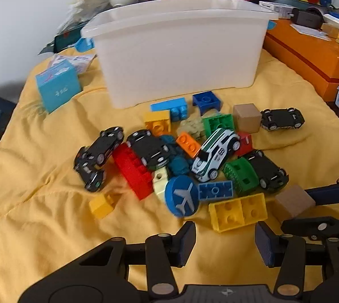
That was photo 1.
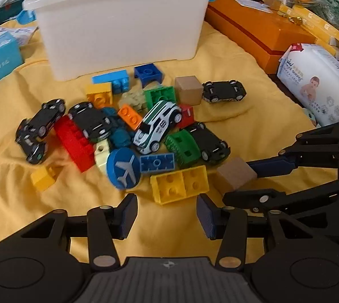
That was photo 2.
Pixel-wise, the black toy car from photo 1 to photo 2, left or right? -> left
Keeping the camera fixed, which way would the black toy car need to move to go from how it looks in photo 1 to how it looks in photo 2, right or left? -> left
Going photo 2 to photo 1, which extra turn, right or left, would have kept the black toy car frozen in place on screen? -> right
